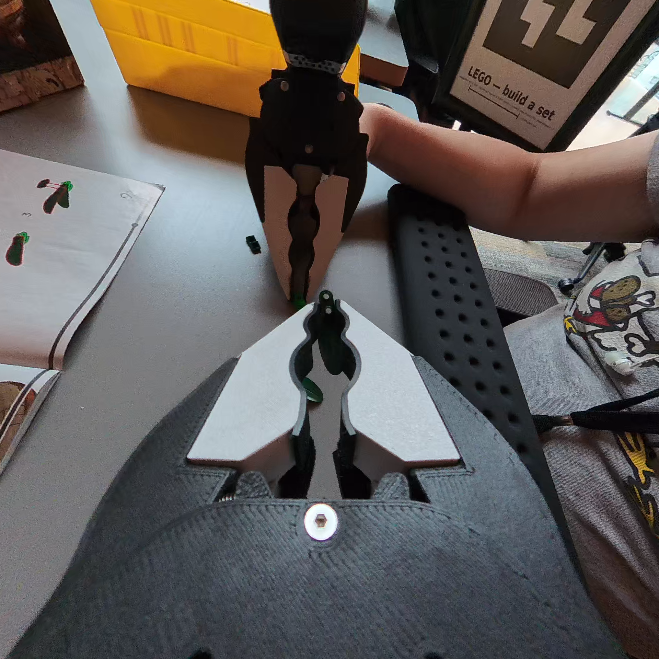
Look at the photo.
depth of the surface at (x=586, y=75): 35.3 centimeters.
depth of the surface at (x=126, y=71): 32.9 centimeters.
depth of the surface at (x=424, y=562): 4.5 centimeters.
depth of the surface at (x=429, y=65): 68.8 centimeters.
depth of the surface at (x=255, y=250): 25.9 centimeters.
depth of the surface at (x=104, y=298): 20.6 centimeters.
